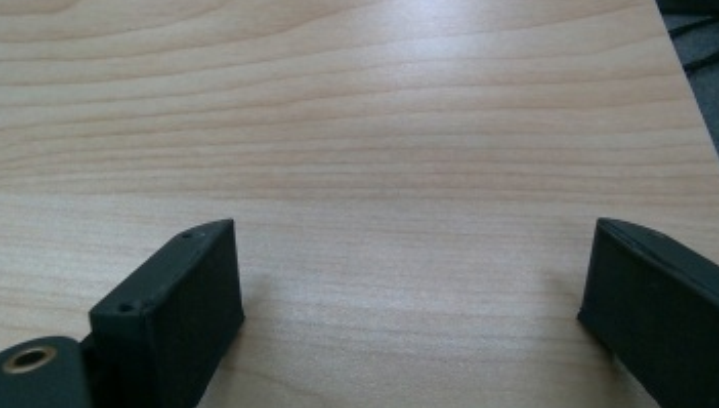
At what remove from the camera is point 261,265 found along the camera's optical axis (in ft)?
0.354

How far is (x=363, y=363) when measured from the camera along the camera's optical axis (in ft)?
0.312

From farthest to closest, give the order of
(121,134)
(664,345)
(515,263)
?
(121,134)
(515,263)
(664,345)

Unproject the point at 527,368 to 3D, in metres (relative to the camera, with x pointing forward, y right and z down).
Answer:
(0.093, 0.036, 0.035)

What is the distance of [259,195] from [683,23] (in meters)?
1.456

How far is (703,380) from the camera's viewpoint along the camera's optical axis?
59mm

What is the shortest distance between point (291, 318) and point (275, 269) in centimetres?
1.3

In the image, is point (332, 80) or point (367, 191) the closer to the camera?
point (367, 191)

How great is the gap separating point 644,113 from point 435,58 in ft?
0.209

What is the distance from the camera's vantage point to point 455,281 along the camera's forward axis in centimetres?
10.4

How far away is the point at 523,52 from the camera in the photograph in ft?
0.464

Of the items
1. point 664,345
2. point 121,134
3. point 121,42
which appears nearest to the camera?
point 664,345

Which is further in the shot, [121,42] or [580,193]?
[121,42]

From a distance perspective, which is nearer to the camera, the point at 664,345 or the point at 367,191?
the point at 664,345

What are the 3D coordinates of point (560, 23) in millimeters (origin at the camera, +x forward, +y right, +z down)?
(148, 67, -60)

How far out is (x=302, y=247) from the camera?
0.361ft

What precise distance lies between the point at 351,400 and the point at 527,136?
84mm

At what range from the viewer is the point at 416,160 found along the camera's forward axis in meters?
0.122

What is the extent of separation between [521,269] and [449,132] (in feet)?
0.144

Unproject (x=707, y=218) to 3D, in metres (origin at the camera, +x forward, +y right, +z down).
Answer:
(0.109, 0.089, 0.004)

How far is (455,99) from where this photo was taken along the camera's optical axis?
0.435 ft

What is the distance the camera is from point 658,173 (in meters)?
0.116

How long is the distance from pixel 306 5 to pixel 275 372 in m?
0.122
